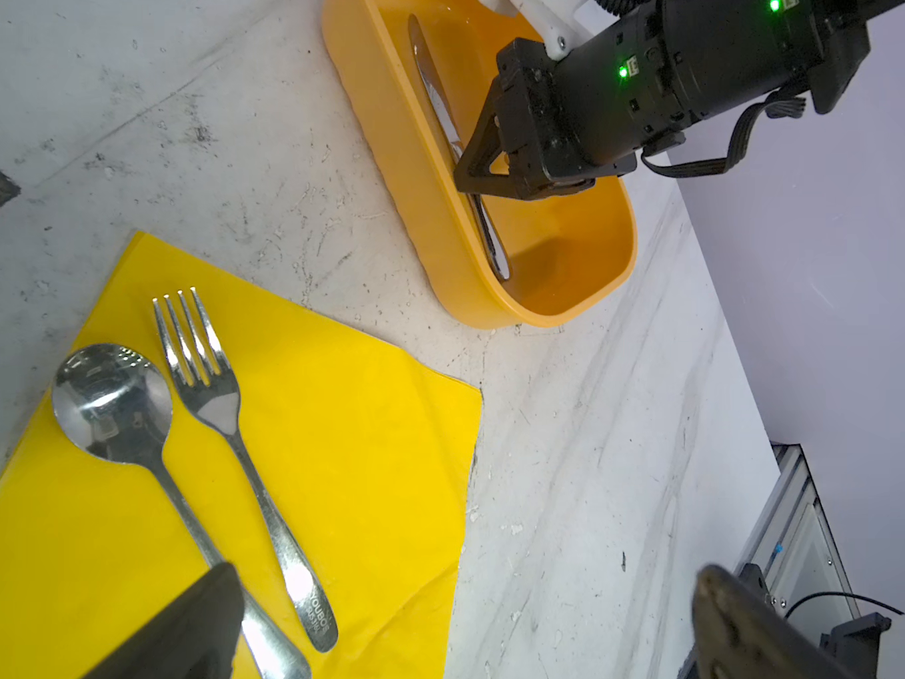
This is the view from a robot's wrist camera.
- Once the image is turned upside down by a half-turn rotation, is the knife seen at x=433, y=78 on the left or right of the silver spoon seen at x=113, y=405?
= left
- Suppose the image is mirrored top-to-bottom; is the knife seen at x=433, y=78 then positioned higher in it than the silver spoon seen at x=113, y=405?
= no
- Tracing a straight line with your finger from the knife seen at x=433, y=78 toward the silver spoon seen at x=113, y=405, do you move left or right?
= left
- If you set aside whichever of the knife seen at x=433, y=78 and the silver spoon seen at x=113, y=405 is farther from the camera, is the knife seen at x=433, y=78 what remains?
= no
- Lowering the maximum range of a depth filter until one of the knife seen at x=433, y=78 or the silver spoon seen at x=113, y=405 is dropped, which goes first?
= the knife
